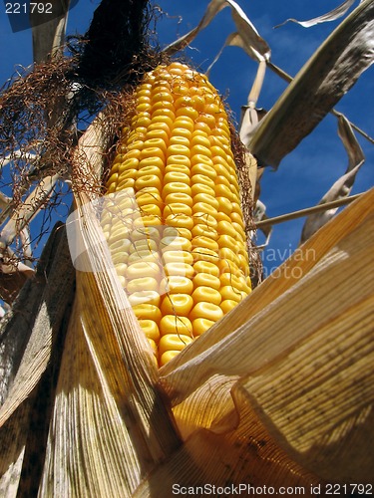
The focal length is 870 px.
Work out how far the yellow kernel near (143, 270) is from the camera's viewpoint. Roughly is fine.
Answer: The camera is separated from the yellow kernel near (143, 270) by 27cm.
Does the corn cob sit beyond the 59cm mark from the camera? True or false?
Answer: false
From the camera, how far is the point at (92, 408)? Roughly is fine.
Answer: The picture puts the point at (92, 408) at a depth of 23cm.
